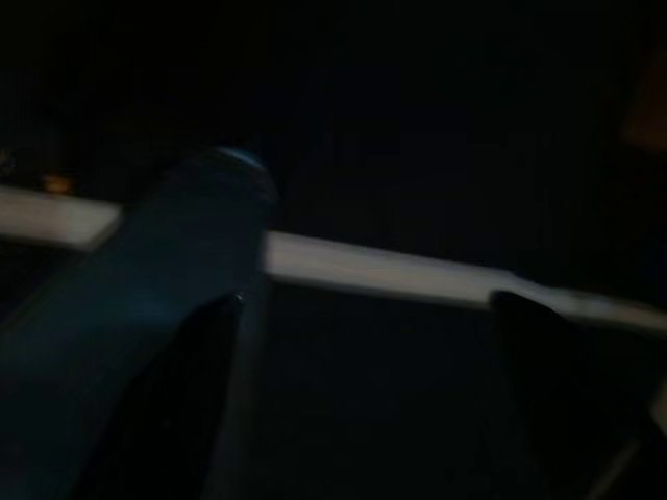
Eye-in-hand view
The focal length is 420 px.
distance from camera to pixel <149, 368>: 7.7cm
